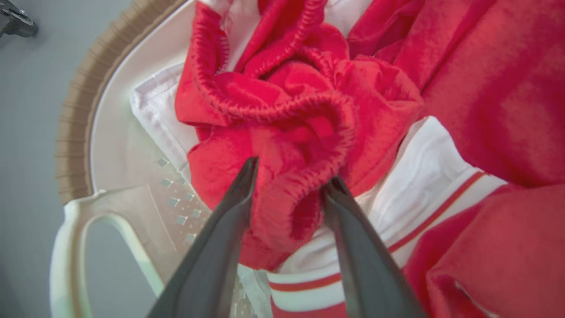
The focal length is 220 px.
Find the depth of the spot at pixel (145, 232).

11.2 cm

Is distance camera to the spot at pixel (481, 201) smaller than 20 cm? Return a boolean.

True

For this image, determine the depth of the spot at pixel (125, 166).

11.3 cm

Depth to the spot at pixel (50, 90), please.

27.2 cm

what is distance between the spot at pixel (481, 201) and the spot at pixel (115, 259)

36.0 cm

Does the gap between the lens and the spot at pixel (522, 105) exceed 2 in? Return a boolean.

True

